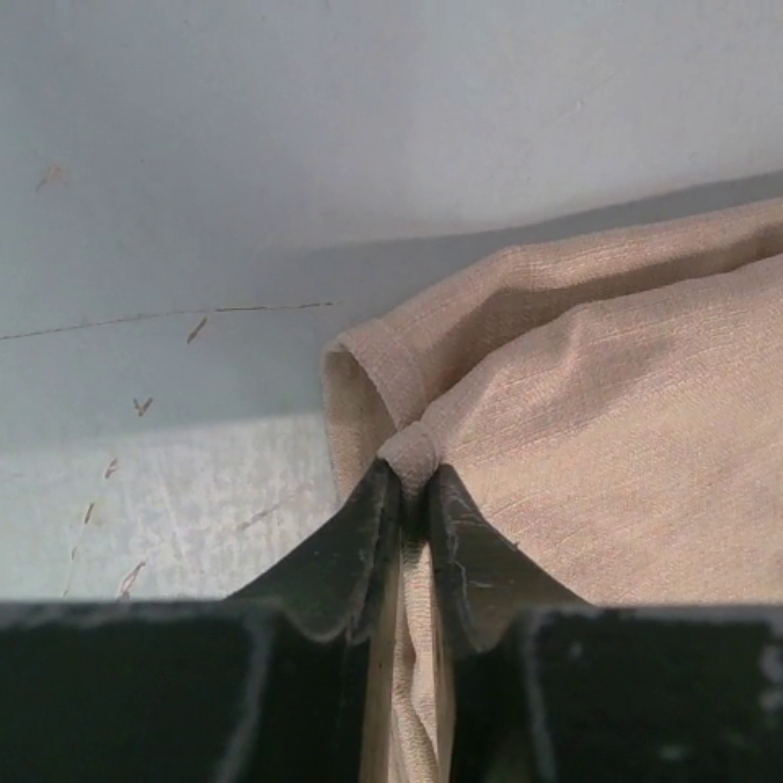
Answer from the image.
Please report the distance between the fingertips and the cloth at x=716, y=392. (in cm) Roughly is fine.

about 10 centimetres

